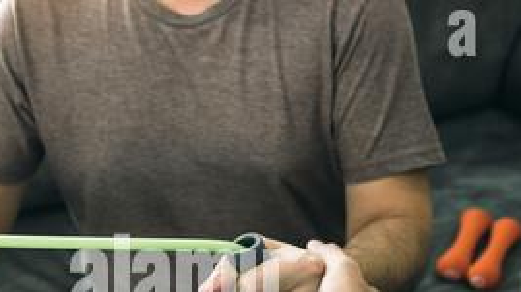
[request] Which sits further from the lens, the orange dumbbell at (494, 254) or the green resistance band?
[reply] The orange dumbbell, by depth.
